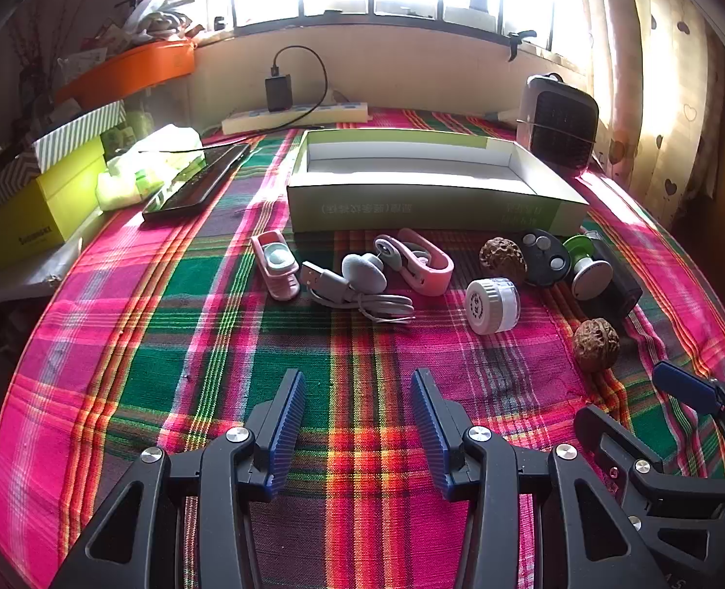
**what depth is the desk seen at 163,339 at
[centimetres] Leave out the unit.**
13.9

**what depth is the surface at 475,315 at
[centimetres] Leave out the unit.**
14.1

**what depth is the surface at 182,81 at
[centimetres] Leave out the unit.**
40.2

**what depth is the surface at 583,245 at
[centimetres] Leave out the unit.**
16.3

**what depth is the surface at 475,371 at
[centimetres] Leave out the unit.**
13.1

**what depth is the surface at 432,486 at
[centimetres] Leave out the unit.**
9.4

